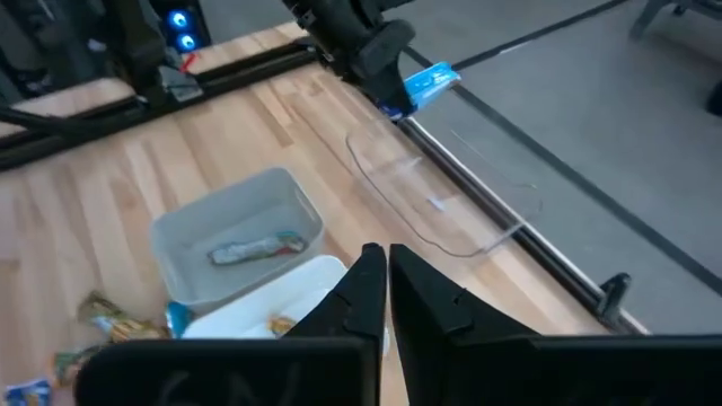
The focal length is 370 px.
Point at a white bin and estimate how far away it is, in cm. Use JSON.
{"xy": [262, 208], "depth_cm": 56.0}
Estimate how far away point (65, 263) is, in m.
0.520
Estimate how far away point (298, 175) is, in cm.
62.9
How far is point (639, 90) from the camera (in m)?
2.207
